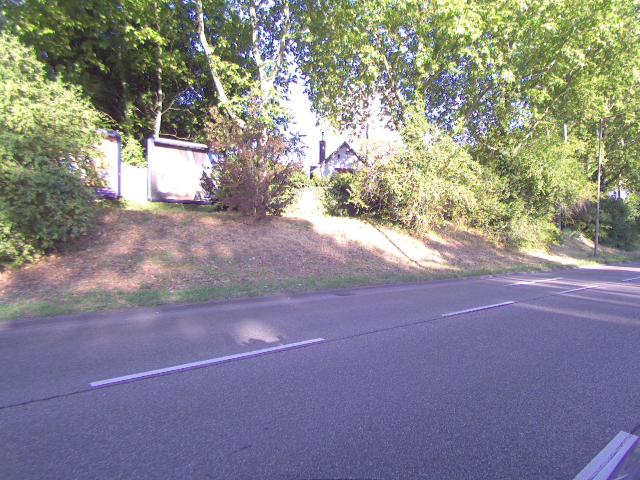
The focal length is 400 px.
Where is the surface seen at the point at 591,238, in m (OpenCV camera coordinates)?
(25.54, -0.12, 36.26)

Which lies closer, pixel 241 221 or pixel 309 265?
pixel 309 265

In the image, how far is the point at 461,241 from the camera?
22.5 metres

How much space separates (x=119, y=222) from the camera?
13319 millimetres

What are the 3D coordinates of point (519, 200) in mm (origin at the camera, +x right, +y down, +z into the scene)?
(12063, -2303, 23538)

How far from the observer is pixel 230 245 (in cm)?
1394

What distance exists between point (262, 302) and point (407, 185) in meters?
11.2

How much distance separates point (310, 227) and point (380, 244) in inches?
133

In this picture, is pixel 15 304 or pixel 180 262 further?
pixel 180 262

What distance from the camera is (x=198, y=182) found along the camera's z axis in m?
20.3

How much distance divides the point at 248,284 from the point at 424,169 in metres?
11.4

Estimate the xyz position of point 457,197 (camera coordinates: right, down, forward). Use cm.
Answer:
(628, -187, 1785)

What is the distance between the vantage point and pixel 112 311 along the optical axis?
25.2 feet

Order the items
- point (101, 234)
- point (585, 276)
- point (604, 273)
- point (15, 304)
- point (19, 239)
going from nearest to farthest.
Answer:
point (15, 304)
point (19, 239)
point (101, 234)
point (585, 276)
point (604, 273)

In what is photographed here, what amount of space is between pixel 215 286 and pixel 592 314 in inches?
334

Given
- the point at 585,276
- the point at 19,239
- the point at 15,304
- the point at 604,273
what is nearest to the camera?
the point at 15,304

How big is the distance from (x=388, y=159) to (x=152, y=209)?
426 inches

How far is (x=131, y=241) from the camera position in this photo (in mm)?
12377

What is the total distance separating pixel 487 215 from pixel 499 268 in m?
8.77

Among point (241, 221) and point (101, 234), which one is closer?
point (101, 234)

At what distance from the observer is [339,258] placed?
598 inches

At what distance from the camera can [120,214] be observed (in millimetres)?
14021

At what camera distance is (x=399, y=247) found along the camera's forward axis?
18.5 metres
